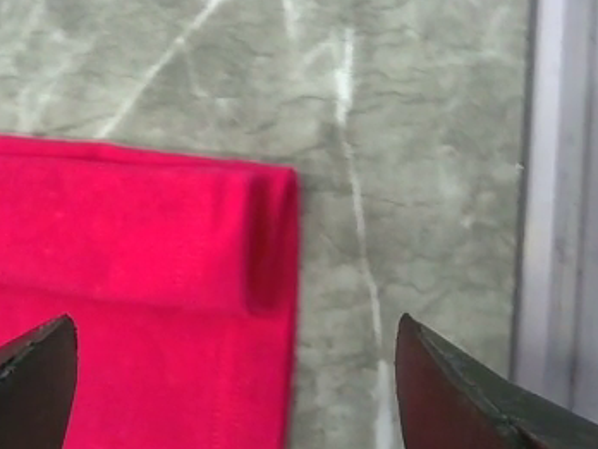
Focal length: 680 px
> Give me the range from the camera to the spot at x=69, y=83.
23.0 cm.
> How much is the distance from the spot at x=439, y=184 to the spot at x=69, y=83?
12.9 cm.
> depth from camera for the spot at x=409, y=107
22.5 cm.
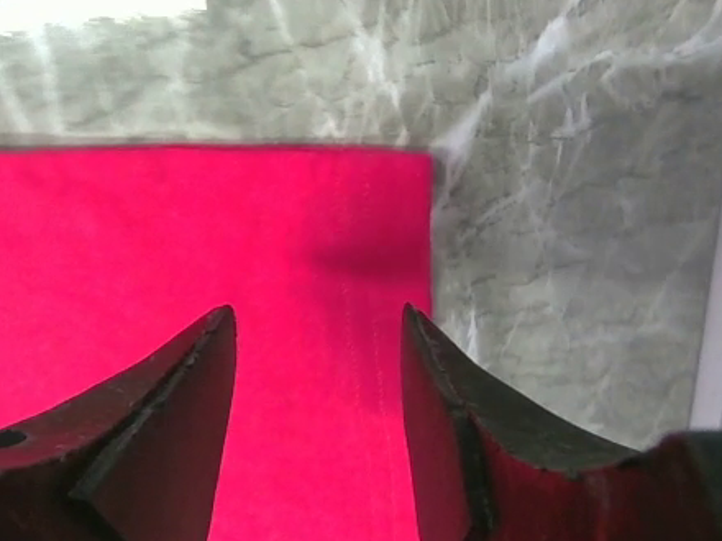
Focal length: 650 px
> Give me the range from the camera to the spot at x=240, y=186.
16.2 cm.
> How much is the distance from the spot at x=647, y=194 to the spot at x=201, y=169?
10.9 cm.
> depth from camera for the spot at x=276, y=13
14.4 cm.
